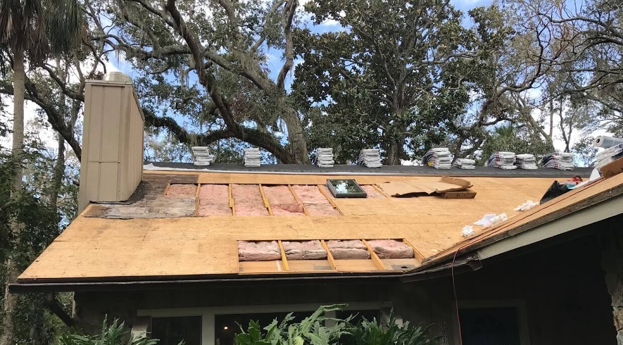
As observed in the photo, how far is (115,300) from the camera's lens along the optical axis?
157 inches

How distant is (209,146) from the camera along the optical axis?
16.8 meters

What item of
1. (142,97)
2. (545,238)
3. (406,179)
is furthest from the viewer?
(142,97)

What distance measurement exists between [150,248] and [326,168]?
16.8 feet

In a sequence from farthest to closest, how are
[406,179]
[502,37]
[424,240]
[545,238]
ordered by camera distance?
[502,37]
[406,179]
[424,240]
[545,238]

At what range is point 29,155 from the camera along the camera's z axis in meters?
7.46

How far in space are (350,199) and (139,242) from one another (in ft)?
10.7

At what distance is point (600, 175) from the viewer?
3.95m

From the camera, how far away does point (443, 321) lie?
4551 millimetres

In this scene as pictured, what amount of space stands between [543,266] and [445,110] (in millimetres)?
12454

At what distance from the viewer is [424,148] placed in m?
17.7

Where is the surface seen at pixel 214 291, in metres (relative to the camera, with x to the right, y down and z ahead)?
(-0.95, 1.17, 4.18)

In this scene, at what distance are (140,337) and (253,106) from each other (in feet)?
41.6

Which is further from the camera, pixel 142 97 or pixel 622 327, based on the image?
pixel 142 97

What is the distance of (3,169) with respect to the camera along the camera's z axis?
6852 mm

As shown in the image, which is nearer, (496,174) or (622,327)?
(622,327)

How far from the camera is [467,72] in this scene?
1719 centimetres

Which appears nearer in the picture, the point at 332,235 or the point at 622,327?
the point at 622,327

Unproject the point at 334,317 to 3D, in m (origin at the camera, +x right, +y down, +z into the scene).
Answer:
(0.24, 1.51, 4.45)

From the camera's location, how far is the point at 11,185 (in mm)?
7184

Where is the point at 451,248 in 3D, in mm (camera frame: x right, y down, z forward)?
(1273, 694, 3879)

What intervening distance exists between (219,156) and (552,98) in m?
13.0

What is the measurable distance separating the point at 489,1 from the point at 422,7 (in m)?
3.10
